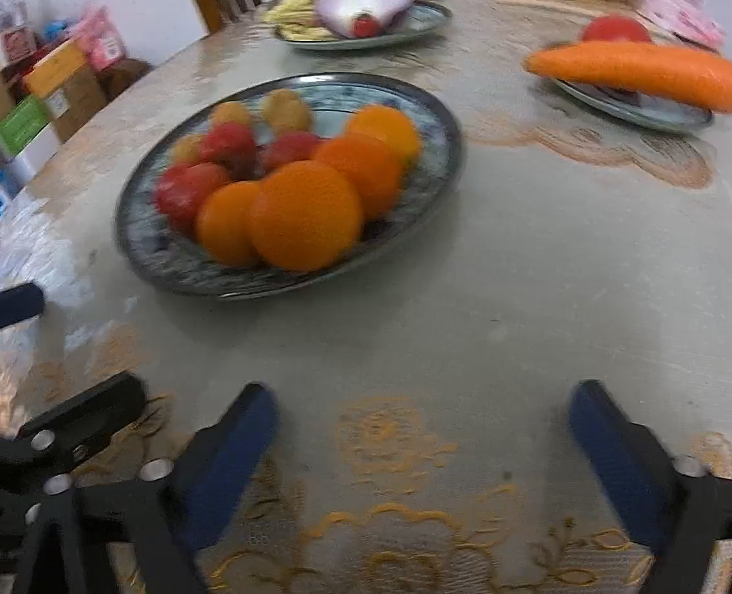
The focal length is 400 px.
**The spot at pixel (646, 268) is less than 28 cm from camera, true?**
yes

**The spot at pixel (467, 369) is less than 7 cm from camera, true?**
no

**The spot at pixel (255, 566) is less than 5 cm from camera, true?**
no

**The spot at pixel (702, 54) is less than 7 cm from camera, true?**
no

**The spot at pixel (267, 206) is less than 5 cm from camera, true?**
no

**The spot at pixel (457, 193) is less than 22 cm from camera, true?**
yes

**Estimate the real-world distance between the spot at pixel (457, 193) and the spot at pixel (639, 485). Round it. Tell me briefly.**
Best guess: 14 cm.

